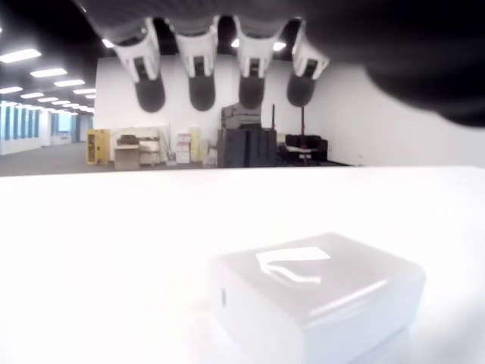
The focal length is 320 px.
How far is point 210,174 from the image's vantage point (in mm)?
524
